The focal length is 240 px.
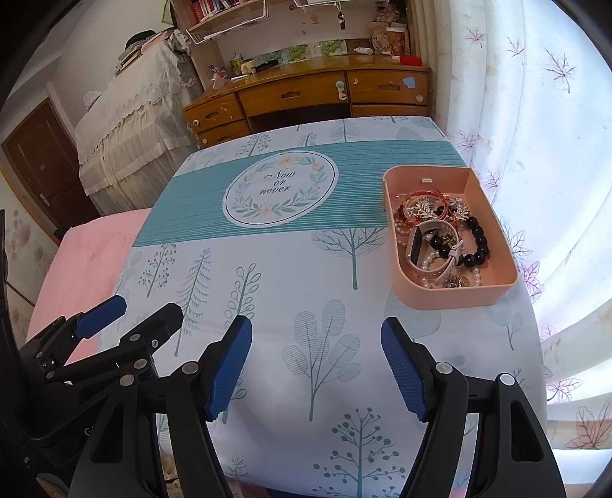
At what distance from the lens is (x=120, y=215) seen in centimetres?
78.9

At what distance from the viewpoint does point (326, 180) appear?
0.359 m

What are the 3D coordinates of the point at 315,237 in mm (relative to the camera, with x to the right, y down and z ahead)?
(-1, -33, 297)

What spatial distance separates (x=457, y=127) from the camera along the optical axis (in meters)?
0.540

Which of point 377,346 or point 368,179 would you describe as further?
point 368,179

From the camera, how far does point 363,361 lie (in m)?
0.204

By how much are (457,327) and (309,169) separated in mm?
331

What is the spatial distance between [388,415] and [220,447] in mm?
173

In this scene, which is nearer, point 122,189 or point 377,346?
point 377,346

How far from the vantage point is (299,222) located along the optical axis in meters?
0.318

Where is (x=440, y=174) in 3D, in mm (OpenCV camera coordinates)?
(169, -121, 271)

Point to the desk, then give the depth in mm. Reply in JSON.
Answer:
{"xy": [290, 276], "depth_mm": 272}

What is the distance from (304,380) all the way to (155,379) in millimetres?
161

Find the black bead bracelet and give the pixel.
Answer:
[477, 239]

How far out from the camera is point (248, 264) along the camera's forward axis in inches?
11.64

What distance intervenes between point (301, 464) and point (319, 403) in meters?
0.066

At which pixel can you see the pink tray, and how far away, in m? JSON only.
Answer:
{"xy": [394, 245], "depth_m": 0.216}

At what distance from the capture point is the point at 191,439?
1.70 inches

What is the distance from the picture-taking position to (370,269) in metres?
0.256

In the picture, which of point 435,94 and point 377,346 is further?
point 435,94
